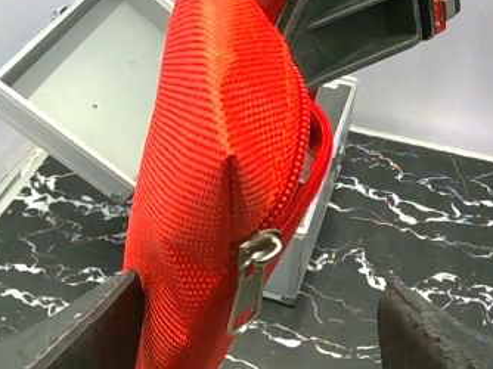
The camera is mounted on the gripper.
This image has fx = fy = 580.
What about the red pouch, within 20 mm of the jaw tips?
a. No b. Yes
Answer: a.
